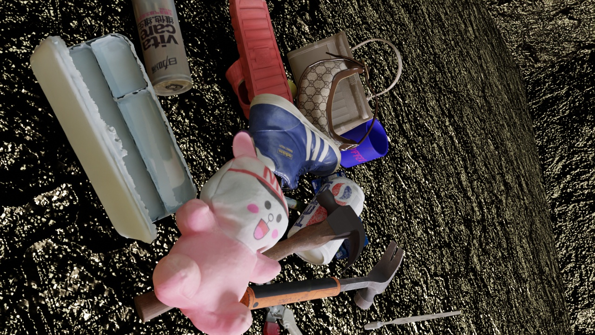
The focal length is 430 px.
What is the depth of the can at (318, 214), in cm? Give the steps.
Edge pixels: (355, 182), (301, 258)
Real size across the line of sight ≈ 15.0 cm
Apparent size = √((355 - 301)² + (258 - 182)²) = 93 px
Distance = focal length · real size / apparent size = 430 · 15.0 / 93 = 69.4 cm
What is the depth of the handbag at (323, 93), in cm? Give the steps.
Edge pixels: (341, 55), (341, 150)
Real size across the line of sight ≈ 16.3 cm
Apparent size = 150 - 55 = 95 px
Distance = focal length · real size / apparent size = 430 · 16.3 / 95 = 73.8 cm
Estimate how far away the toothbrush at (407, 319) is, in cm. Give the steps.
Edge pixels: (363, 327), (459, 310)
Real size across the line of sight ≈ 16.2 cm
Apparent size = √((459 - 363)² + (327 - 310)²) = 97 px
Distance = focal length · real size / apparent size = 430 · 16.2 / 97 = 71.8 cm
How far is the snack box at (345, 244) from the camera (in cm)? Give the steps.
Edge pixels: (322, 177), (348, 256)
Real size across the line of sight ≈ 15.4 cm
Apparent size = √((348 - 322)² + (256 - 177)²) = 83 px
Distance = focal length · real size / apparent size = 430 · 15.4 / 83 = 79.8 cm
